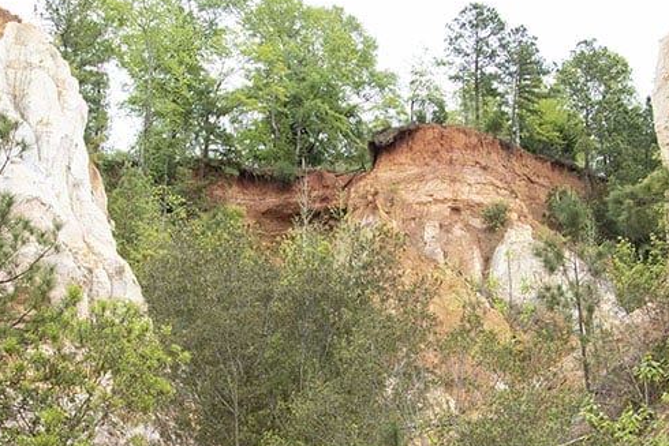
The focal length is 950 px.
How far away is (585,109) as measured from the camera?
1677 inches

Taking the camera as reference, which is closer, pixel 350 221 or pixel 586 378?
pixel 586 378

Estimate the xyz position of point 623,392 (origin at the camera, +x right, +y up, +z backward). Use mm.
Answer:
(5340, -3147, -17797)

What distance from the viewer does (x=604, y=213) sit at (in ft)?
126

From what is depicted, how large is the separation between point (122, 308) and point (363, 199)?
26032mm

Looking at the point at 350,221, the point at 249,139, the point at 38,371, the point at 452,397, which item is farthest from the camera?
the point at 249,139

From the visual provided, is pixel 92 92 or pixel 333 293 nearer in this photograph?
pixel 333 293

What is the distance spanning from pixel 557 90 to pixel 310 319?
108 feet

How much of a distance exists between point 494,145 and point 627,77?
10822mm

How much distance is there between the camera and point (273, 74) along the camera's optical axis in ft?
138

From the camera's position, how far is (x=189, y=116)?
40589 millimetres

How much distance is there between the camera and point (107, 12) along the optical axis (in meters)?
38.8

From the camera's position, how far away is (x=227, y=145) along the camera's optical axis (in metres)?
41.3

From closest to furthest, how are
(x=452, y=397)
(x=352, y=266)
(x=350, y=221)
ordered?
(x=452, y=397), (x=352, y=266), (x=350, y=221)

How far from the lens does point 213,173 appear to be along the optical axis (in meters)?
39.2

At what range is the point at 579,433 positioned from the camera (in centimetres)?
1550

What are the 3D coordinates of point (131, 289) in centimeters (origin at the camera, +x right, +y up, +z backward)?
(-472, -156, -2192)

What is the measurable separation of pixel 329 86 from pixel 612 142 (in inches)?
494

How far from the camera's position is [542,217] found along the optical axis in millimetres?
38821

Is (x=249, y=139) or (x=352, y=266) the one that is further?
(x=249, y=139)

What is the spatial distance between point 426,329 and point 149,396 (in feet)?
24.7

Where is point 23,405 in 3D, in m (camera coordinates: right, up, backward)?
(-3.58, -2.11, -10.72)

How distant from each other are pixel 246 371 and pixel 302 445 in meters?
3.27
